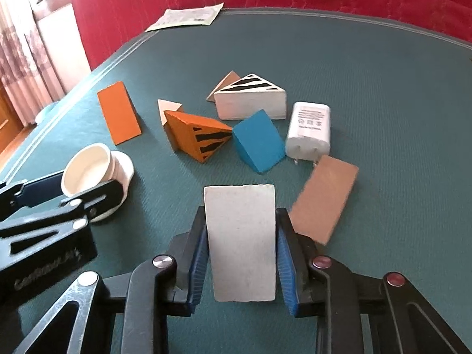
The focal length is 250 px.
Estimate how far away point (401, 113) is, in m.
0.202
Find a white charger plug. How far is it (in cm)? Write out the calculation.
Location: (309, 127)
Endpoints: (288, 130), (330, 133)
Span in pixels = √((330 - 288)² + (133 - 130)²) = 42 px
Real span ≈ 3.0 cm
Depth = focal length · real span / span in pixels = 250 · 3.0 / 42 = 17.9 cm
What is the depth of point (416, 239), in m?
0.123
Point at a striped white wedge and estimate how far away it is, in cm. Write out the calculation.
Location: (250, 100)
Endpoints: (213, 97), (286, 96)
Span in pixels = √((286 - 213)² + (97 - 96)²) = 73 px
Real span ≈ 5.9 cm
Depth = focal length · real span / span in pixels = 250 · 5.9 / 73 = 20.2 cm
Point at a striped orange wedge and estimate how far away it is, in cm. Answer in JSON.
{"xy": [195, 135], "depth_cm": 17.1}
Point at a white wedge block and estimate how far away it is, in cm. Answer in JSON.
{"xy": [240, 241], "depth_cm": 10.0}
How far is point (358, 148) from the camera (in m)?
0.182
